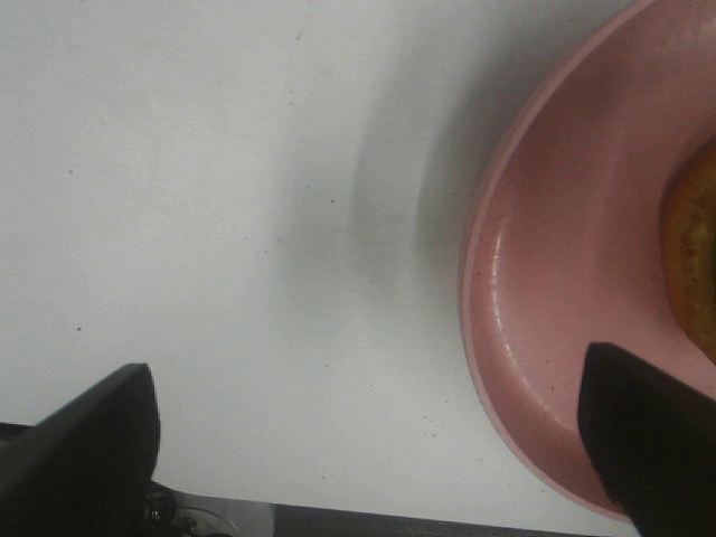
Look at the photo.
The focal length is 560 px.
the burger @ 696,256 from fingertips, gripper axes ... 11 centimetres right, then 0 centimetres up, then 7 centimetres forward.
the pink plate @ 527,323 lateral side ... Right.
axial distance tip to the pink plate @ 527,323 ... 9 centimetres.
